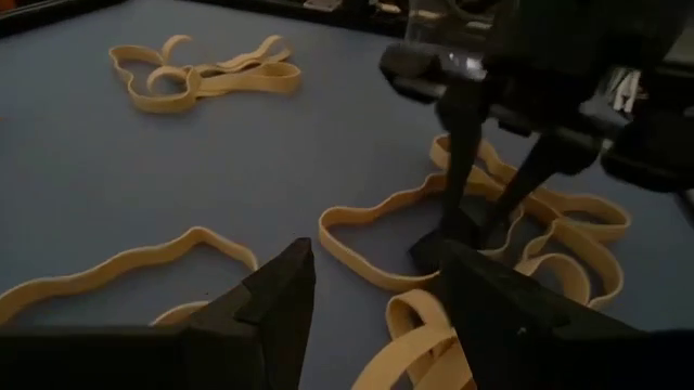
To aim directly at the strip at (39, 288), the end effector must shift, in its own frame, down.
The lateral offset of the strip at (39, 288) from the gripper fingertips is 166 millimetres to the left.
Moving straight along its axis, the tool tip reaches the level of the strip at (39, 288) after 52 millimetres.
